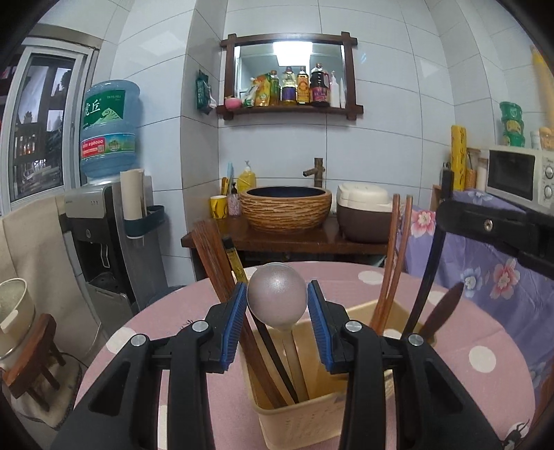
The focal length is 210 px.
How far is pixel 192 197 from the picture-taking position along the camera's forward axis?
86.1 cm

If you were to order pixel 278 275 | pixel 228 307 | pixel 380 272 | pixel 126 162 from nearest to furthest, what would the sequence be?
pixel 228 307 → pixel 278 275 → pixel 380 272 → pixel 126 162

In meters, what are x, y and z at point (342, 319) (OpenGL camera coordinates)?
(0.029, -0.038, -0.086)

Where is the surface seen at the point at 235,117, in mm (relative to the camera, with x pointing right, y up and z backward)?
(-229, 632, -1032)

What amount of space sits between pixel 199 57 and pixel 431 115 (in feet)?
4.324

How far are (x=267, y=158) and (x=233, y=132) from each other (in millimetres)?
244

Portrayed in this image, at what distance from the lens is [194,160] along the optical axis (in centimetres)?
84.5

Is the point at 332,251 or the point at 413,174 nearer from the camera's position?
the point at 332,251

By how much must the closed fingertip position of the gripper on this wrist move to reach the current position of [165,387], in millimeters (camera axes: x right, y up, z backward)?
(-158, -184, -77)

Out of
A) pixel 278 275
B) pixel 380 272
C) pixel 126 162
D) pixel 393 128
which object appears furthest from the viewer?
pixel 393 128

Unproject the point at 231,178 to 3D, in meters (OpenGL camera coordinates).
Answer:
(-0.249, 0.292, -1.112)

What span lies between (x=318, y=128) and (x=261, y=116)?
0.310 meters

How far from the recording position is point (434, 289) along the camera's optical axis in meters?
0.408

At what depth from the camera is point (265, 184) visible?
1134mm

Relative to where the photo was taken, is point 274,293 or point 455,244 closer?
point 274,293

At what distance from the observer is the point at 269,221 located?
767 millimetres

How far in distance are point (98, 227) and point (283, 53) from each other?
123.5 centimetres

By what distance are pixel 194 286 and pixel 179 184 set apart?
1.587 feet

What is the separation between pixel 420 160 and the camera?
0.992m

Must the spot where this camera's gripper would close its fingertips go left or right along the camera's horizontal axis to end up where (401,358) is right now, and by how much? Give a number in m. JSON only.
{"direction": "right", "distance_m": 0.046}

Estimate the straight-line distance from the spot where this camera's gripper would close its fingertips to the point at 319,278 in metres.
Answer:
0.389

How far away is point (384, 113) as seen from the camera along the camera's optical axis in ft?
3.072

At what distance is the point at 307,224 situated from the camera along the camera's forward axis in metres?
0.781

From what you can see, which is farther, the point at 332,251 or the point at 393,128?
the point at 393,128

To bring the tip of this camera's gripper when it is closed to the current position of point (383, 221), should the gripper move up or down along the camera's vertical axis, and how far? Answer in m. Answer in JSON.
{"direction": "up", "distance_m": 0.073}

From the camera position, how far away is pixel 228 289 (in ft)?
0.413

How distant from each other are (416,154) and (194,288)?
127.2 centimetres
